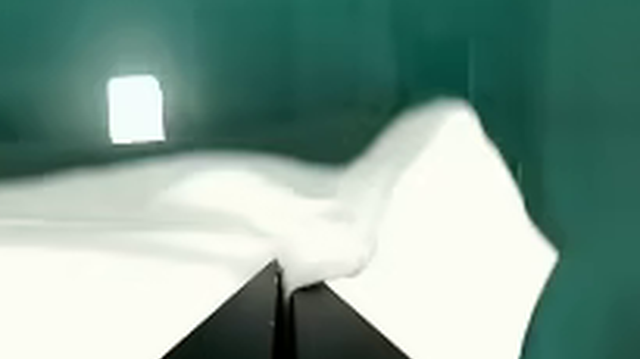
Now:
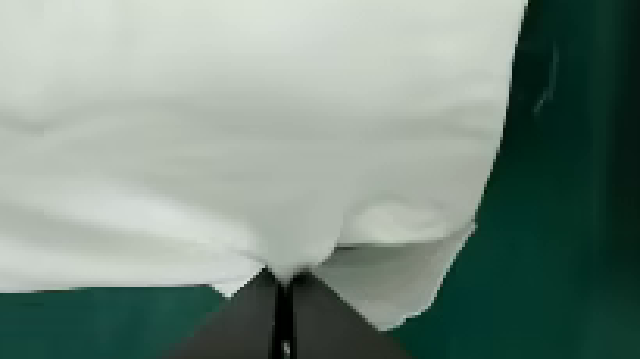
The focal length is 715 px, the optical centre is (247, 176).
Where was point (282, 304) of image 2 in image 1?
on the gripper
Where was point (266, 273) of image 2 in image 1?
on the gripper
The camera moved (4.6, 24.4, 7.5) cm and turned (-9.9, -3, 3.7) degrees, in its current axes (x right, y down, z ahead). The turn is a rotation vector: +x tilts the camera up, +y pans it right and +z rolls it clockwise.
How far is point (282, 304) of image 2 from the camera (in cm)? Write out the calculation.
Match in image 1: it moves with the camera, so can't triangulate
Depth: about 14.6 cm
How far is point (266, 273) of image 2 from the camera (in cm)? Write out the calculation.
Match in image 1: it moves with the camera, so can't triangulate
Depth: about 15.8 cm
